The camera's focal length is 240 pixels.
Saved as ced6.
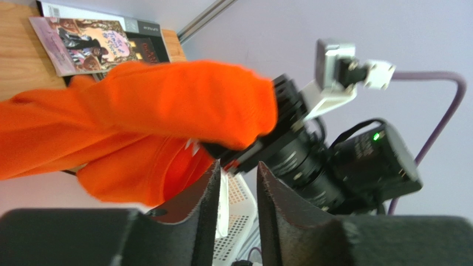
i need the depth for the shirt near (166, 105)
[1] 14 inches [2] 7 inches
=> 2
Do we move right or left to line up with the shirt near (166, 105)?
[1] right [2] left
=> 2
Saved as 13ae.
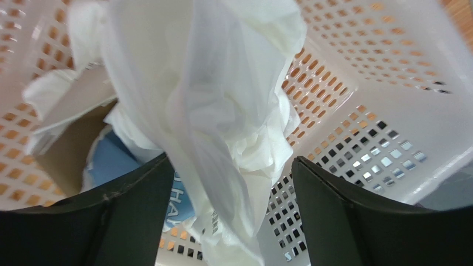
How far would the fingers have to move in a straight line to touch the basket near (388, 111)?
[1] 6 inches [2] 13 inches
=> 1
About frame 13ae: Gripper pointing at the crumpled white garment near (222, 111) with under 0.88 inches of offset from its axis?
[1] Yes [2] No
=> 2
